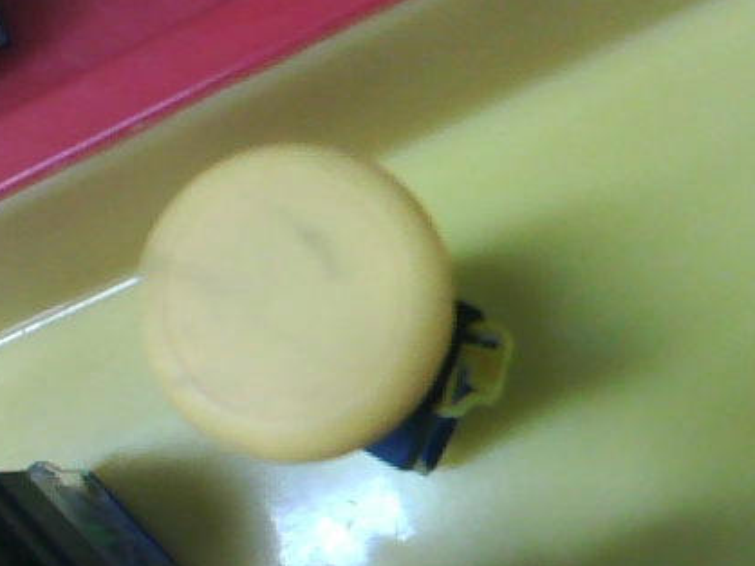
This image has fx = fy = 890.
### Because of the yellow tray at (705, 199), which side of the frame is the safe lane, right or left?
Left.

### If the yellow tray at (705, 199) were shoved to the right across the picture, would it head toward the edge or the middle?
The edge.

